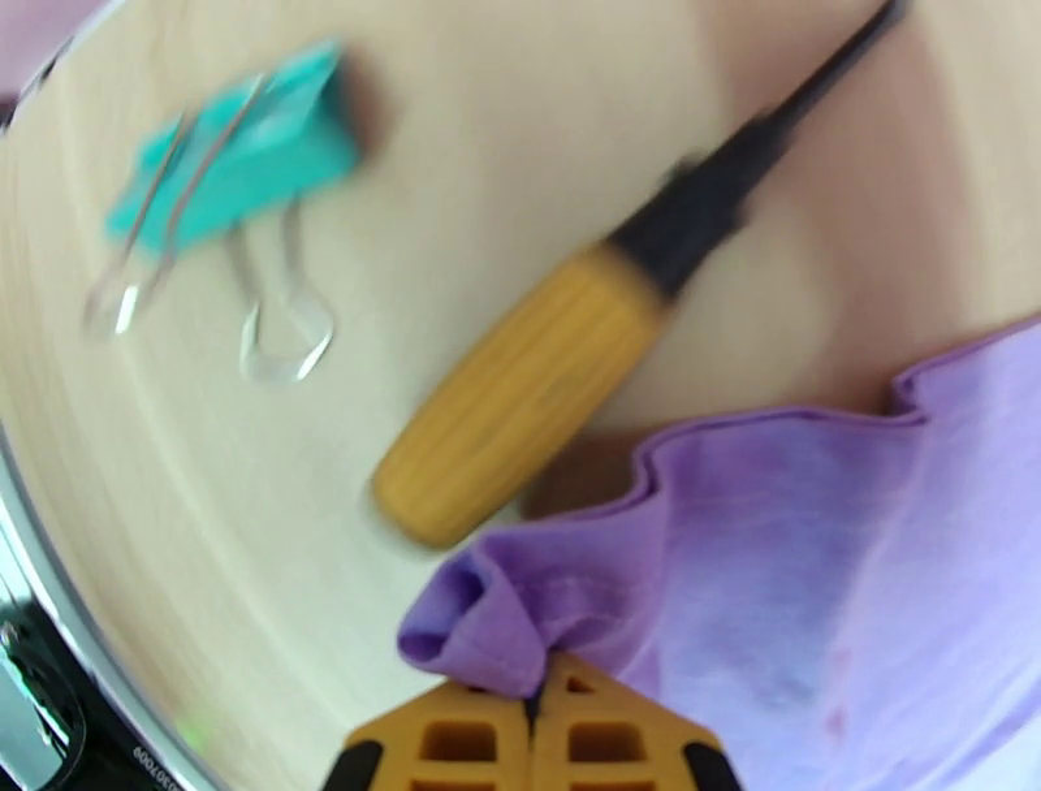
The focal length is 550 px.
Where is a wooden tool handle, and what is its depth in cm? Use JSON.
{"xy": [522, 393], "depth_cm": 7.8}
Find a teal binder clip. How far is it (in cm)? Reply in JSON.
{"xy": [290, 146], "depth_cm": 7.4}
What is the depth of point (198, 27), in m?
0.08
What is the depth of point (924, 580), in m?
0.11
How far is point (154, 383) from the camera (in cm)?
10.3
